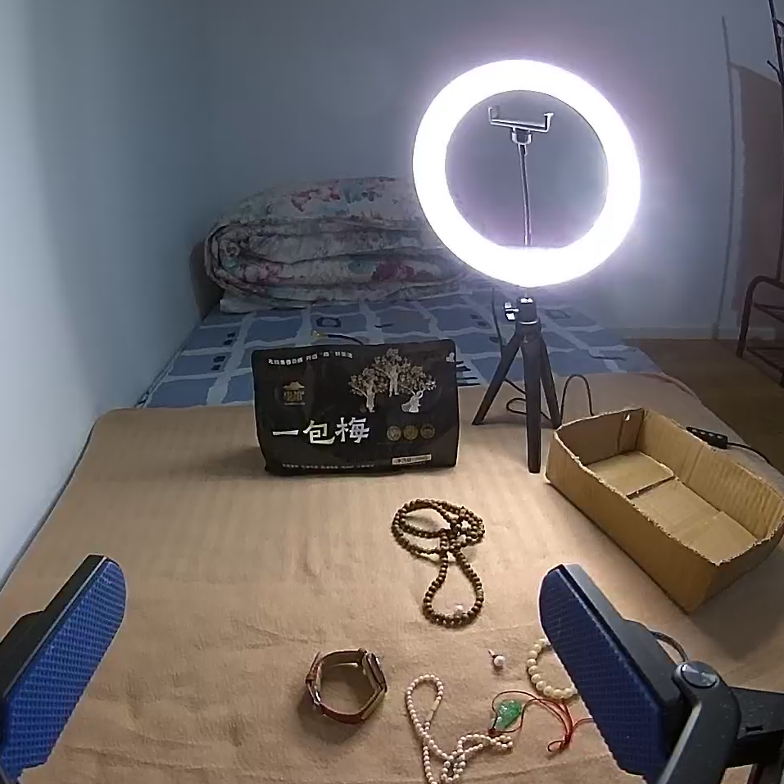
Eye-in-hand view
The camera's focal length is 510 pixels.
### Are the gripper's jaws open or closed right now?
They are open.

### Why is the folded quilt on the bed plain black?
The folded quilt isn't plain black; it is pale with a colourful floral pattern.

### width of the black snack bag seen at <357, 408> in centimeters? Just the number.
15.0

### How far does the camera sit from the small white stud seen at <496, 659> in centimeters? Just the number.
34.6

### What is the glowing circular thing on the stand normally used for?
It is a ring light, normally used to give even lighting for photos or videos.

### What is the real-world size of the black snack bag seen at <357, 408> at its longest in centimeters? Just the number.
23.9

